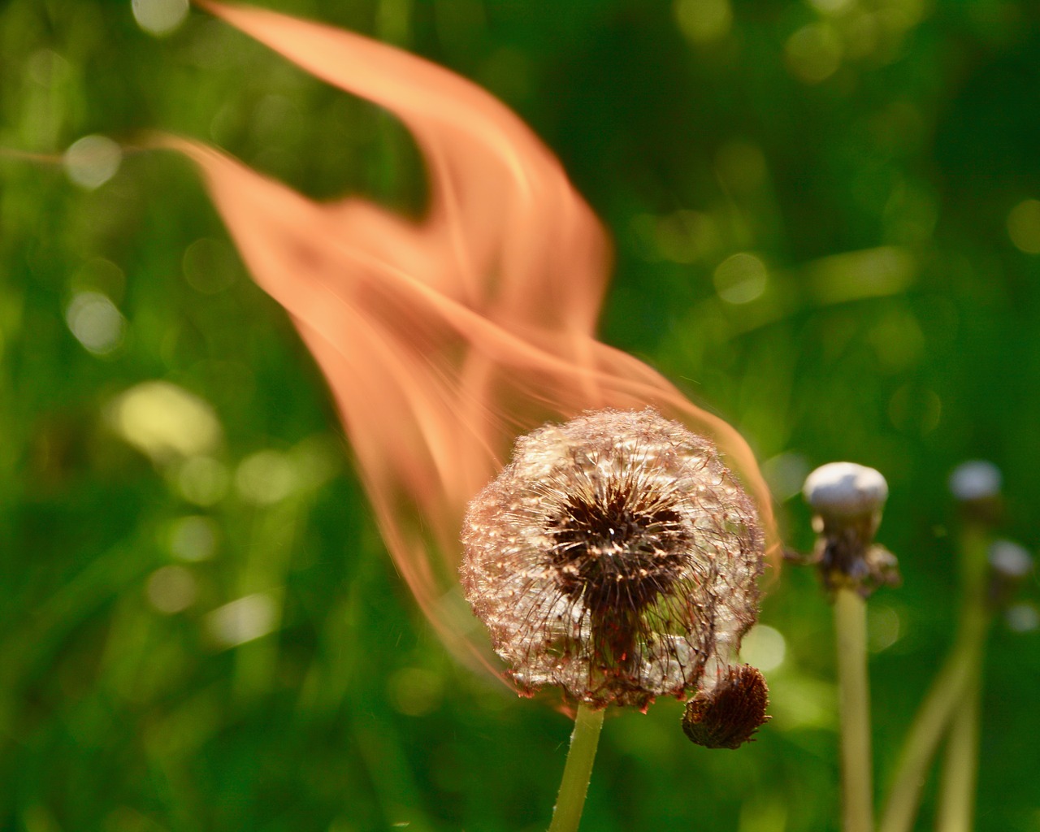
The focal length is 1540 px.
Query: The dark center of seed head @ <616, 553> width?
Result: I'd say 2.0 centimetres.
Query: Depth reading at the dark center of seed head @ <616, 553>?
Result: The depth is 23.1 centimetres.
